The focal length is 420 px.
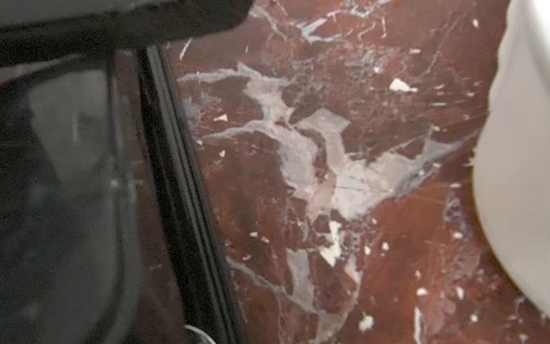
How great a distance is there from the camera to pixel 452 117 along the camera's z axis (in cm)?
14.1

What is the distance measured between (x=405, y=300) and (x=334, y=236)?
0.025 m

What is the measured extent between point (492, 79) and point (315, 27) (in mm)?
63

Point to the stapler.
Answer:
(40, 219)

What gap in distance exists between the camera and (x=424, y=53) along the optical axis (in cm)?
15.5

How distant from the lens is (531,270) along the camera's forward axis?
9.8 centimetres

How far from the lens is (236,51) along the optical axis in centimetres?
16.3

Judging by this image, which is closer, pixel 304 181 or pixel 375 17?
pixel 304 181

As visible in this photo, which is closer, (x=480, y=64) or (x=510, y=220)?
(x=510, y=220)

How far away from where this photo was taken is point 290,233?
12.7 centimetres

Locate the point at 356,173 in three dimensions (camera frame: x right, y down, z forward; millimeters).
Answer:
(25, 1, 135)

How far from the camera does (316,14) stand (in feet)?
0.550

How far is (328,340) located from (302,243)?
0.088 ft

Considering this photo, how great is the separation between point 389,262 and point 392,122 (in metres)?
0.045

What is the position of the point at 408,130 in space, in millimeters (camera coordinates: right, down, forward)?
(42, -12, 141)

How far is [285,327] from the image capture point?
4.48 inches

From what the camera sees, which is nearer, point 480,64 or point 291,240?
point 291,240

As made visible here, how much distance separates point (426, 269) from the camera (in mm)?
119
